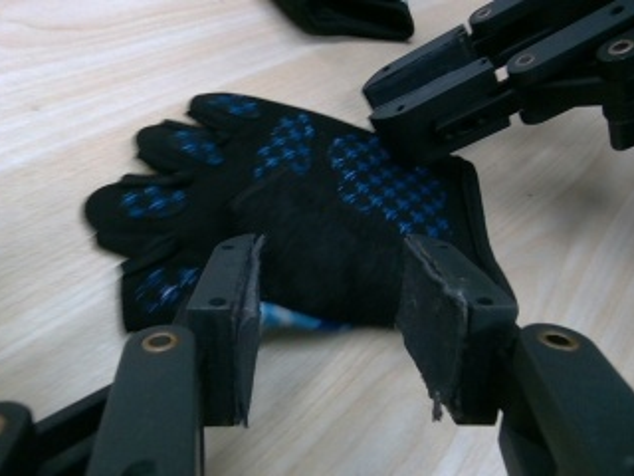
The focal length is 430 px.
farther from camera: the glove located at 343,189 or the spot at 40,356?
The farther one is the glove located at 343,189.

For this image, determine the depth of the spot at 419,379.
It's 125 mm away.

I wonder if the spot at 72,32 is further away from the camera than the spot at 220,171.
yes

